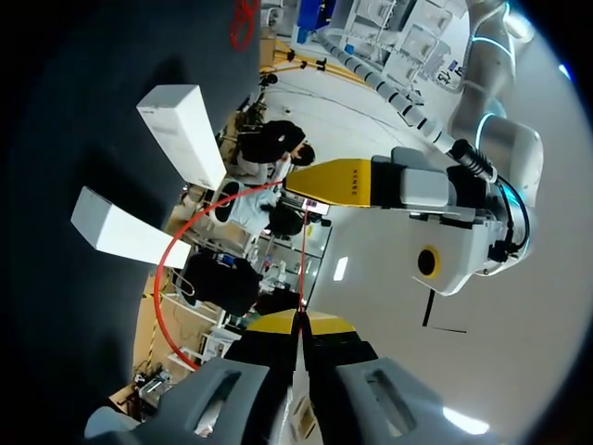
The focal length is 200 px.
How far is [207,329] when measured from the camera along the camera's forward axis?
144.03 inches

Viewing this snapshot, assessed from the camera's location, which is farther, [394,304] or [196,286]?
[394,304]

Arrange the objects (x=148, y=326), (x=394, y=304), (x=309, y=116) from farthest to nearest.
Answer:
(x=309, y=116) → (x=394, y=304) → (x=148, y=326)

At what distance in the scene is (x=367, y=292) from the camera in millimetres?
3047

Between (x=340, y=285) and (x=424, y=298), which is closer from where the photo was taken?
(x=424, y=298)

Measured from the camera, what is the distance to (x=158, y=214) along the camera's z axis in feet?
1.274

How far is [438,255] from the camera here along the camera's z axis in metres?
0.129

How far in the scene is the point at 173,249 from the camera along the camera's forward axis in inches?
13.35

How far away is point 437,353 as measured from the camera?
3.699 ft

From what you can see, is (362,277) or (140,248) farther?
(362,277)

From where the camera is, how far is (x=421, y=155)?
10.5cm

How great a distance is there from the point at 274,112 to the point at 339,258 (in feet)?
13.358

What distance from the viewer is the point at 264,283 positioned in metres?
2.935

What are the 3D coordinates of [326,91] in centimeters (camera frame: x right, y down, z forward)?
(32.0, -170.7, 202.9)

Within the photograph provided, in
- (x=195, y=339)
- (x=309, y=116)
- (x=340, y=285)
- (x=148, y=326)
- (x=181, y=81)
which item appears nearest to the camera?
(x=181, y=81)

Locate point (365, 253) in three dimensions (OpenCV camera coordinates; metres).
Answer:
(1.296, 0.544, 3.778)

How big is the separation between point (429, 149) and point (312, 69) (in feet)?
6.522

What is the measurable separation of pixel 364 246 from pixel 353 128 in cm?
239.1

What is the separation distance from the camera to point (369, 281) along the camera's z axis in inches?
124.36

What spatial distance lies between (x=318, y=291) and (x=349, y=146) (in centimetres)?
446.2

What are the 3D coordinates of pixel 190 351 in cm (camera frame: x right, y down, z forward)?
(-182.2, 205.7, 233.9)

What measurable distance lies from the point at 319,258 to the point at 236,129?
15.696 ft

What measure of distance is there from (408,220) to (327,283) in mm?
3392
